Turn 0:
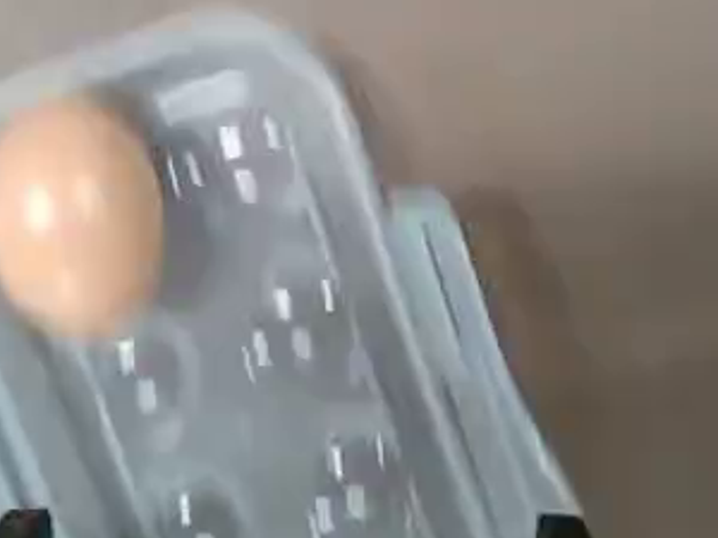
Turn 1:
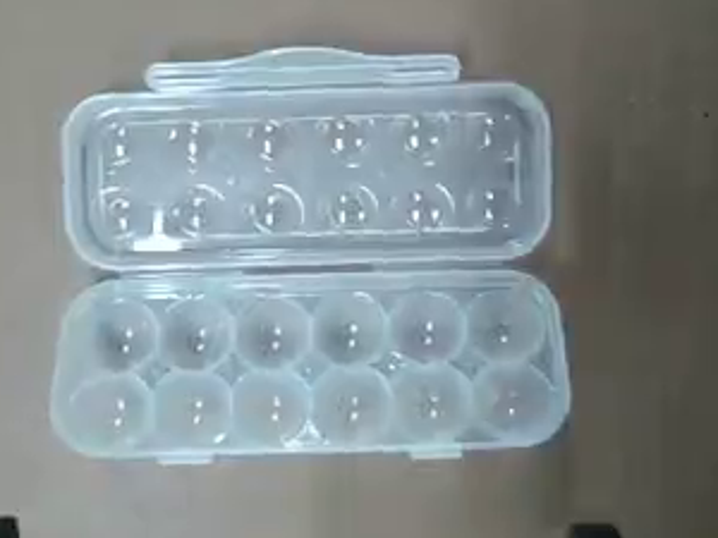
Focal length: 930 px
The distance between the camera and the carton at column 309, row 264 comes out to 59.1 centimetres.
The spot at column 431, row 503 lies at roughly 61.0 centimetres from the camera.
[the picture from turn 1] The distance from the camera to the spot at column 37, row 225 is 59.7 centimetres.
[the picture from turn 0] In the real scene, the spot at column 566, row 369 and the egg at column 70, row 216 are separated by 13.3 centimetres, point to point.
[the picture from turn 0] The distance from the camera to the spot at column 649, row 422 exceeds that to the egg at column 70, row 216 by 4.3 centimetres.
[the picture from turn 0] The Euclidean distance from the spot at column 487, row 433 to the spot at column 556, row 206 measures 6.1 centimetres.
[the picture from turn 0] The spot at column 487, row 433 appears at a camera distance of 23.2 centimetres.
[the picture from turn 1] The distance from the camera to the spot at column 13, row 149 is 59.2 centimetres.
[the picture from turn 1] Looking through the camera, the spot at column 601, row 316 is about 60.1 centimetres away.
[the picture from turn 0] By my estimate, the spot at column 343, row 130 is 22.9 centimetres from the camera.
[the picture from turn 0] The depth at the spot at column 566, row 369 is 25.0 centimetres.
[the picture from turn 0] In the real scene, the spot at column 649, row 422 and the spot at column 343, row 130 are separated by 11.4 centimetres, point to point.
